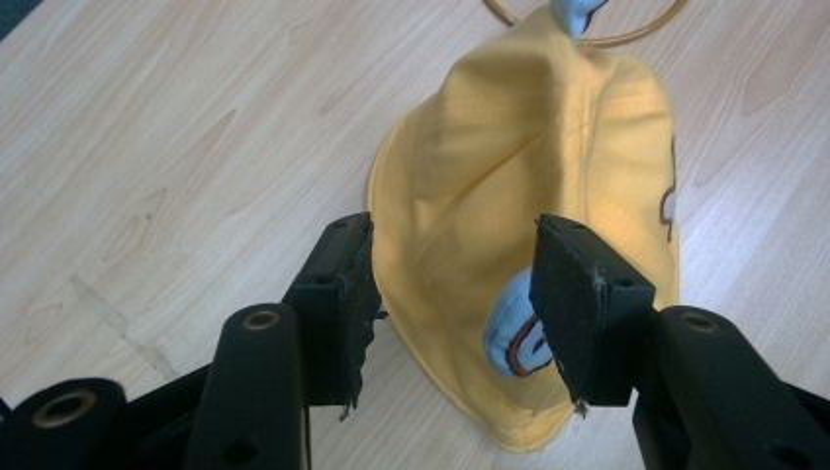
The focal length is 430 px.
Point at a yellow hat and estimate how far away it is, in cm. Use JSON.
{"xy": [459, 167], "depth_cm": 20.2}
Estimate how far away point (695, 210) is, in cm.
25.6
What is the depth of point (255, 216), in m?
0.284
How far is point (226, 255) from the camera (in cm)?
28.0
